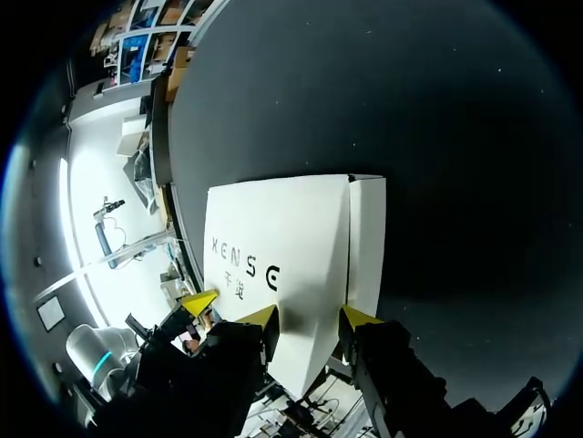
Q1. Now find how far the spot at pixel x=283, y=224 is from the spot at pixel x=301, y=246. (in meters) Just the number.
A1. 0.020

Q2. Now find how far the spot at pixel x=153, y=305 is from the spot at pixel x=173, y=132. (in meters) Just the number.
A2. 3.093

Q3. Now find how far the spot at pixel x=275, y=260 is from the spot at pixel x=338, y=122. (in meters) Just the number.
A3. 0.105

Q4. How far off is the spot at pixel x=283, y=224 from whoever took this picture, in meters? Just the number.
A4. 0.119

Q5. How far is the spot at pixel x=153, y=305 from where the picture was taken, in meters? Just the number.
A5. 2.263

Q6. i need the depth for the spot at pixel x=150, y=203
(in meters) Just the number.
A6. 2.148

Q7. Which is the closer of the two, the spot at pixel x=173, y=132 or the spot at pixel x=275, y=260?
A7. spot at pixel x=275, y=260

